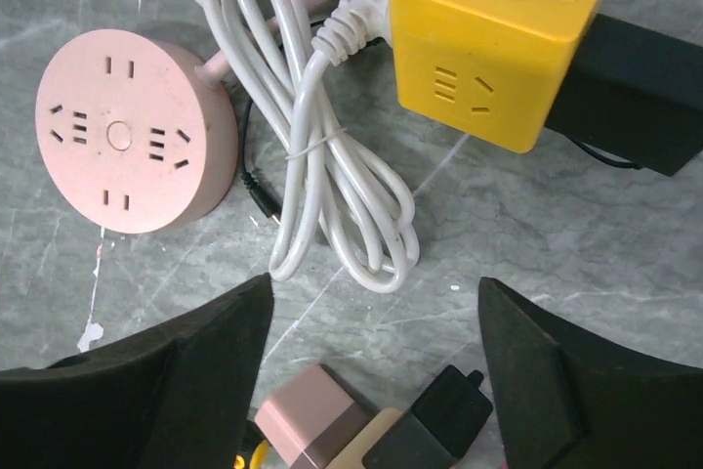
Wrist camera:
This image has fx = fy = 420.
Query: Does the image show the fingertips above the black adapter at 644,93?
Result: Nope
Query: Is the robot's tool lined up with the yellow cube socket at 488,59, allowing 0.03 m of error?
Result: Nope
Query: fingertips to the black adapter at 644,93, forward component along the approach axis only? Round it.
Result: 0.03 m
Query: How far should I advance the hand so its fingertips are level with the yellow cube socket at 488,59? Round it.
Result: 0.04 m
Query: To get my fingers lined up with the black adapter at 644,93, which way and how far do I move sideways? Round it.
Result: Right 0.08 m
